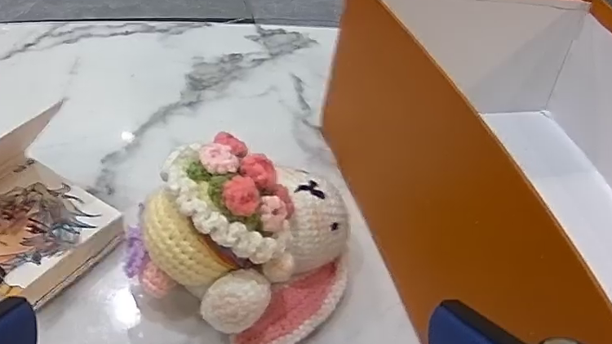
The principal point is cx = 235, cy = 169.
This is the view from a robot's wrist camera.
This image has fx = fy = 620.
Q1. Using a camera-centered coordinate system with x right, y down, z forward, where is the crocheted doll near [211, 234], in inches?
A1. [-0.4, 1.2, 9.8]

